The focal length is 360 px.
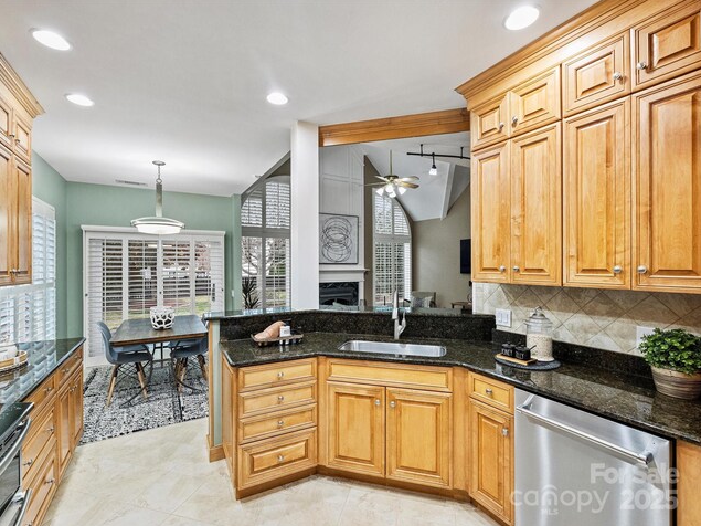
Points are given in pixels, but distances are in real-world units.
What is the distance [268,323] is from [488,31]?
94.6 inches

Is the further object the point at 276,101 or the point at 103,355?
the point at 103,355

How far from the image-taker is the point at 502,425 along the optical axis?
189cm

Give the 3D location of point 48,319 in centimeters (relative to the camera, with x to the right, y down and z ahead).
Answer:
(-348, 65, 416)

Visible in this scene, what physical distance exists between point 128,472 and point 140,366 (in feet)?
5.15

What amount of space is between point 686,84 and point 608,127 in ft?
0.98

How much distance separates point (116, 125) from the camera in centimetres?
312

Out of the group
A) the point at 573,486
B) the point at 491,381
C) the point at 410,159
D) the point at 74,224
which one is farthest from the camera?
the point at 410,159

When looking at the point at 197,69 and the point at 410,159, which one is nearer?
the point at 197,69

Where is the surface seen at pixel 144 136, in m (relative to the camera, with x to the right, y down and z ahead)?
(-1.94, -1.19, 3.39)

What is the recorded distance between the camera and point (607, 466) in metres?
1.45

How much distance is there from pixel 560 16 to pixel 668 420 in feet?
6.13

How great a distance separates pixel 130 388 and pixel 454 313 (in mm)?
3835

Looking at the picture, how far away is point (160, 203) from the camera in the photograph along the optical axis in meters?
4.38

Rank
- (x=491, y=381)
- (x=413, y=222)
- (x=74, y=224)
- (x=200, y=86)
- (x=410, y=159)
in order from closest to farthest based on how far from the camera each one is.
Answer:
(x=491, y=381)
(x=200, y=86)
(x=74, y=224)
(x=410, y=159)
(x=413, y=222)

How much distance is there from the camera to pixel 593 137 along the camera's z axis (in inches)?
70.1

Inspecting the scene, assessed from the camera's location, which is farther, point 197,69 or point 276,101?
point 276,101

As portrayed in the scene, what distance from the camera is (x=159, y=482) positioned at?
2473mm

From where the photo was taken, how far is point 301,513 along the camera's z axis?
212 cm

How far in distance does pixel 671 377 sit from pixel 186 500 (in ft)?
8.88

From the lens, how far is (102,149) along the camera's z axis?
3.76 metres

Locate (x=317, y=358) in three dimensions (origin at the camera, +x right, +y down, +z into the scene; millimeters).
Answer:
(-222, 642, 2426)

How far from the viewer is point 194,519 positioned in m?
2.09
